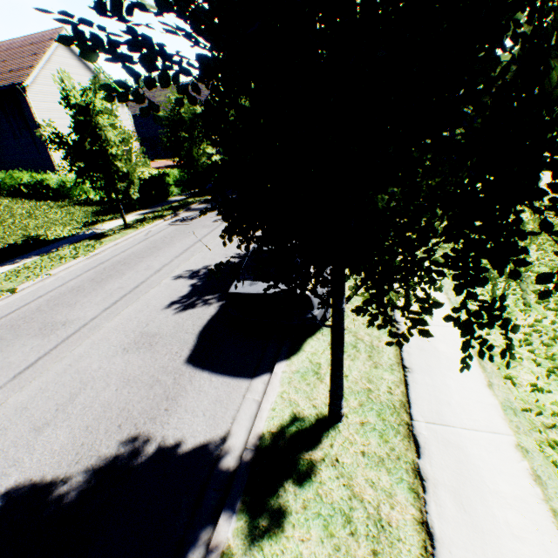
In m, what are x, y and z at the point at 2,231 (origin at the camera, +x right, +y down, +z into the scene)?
(-13.88, -2.38, 13.98)

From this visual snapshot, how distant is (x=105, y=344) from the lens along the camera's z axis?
5.96 m

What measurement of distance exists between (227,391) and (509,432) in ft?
13.0

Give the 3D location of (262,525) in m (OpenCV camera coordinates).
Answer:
(-0.17, 2.57, 2.91)

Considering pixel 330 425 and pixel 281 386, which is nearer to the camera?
pixel 330 425

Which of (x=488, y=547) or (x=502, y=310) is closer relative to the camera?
(x=502, y=310)

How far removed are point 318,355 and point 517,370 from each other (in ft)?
10.5

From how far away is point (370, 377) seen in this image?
4504 mm

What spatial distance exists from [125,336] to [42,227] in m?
13.2

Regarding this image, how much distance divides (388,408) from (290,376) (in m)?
1.54

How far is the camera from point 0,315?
747 cm

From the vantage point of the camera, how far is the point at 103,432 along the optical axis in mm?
4117

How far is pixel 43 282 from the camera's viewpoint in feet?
30.2

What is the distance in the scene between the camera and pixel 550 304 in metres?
5.92

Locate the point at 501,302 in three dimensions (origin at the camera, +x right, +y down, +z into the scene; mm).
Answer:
(1124, 121, 1407)

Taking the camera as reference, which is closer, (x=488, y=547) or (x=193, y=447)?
(x=488, y=547)

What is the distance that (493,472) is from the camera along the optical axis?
3168 millimetres

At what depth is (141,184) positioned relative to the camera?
57.5 feet

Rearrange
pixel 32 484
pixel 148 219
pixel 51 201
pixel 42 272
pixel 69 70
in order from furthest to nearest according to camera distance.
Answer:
1. pixel 69 70
2. pixel 51 201
3. pixel 148 219
4. pixel 42 272
5. pixel 32 484

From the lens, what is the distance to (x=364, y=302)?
1.71m

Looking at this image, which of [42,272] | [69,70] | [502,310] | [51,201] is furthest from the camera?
[69,70]

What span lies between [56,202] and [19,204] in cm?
217

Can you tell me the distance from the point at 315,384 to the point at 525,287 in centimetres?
348
